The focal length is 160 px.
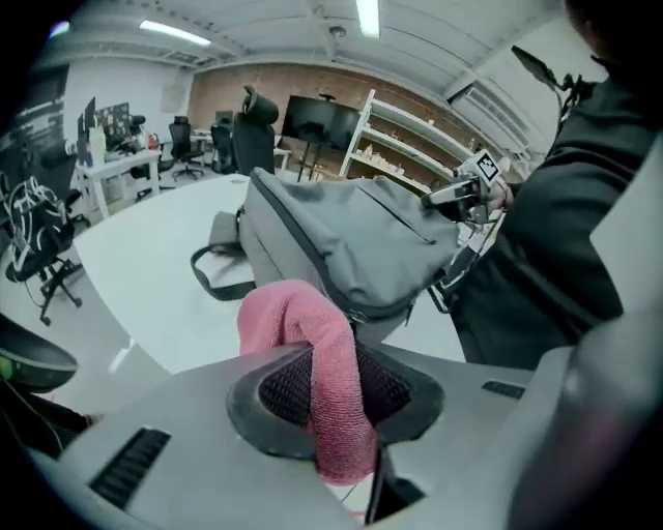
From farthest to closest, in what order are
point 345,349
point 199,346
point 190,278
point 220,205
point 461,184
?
1. point 220,205
2. point 461,184
3. point 190,278
4. point 199,346
5. point 345,349

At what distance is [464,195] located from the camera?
255 mm

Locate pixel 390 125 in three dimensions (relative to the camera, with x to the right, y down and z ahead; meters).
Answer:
(0.997, -2.445, 2.098)

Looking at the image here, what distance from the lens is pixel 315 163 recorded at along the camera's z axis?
2502mm

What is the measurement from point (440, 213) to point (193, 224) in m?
0.53

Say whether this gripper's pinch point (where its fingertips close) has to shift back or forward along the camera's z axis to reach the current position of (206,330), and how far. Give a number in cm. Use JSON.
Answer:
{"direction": "forward", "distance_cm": 2.5}

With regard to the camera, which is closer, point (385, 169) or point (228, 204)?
point (228, 204)

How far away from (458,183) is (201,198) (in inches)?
24.39

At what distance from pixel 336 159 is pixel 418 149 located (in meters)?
1.52

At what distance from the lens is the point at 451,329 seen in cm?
27.9

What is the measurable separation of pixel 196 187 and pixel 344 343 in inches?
23.19

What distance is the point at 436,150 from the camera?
214.5 centimetres

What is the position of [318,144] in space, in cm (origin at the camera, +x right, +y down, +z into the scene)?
(-23.8, -203.6, 223.3)

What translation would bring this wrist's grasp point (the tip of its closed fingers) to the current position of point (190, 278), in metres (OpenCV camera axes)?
(-0.200, -0.035, 0.058)

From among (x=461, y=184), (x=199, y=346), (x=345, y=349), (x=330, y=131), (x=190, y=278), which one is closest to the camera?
(x=345, y=349)

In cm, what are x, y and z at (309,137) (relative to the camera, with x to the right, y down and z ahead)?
(-39.4, -215.5, 217.3)

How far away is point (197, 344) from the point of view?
120 mm

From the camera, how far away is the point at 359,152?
2.07 metres

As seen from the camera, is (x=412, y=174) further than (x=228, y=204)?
Yes

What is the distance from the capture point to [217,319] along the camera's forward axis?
0.15 meters

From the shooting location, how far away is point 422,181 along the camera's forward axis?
2.45 metres

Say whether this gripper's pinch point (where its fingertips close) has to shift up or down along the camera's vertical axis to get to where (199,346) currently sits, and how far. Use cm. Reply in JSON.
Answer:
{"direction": "down", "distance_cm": 2.9}

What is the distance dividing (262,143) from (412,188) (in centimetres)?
268.6

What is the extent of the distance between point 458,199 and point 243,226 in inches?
15.54

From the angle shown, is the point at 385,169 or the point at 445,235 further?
the point at 385,169

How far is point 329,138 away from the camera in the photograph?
2141mm

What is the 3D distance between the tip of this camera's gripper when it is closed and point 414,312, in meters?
0.23
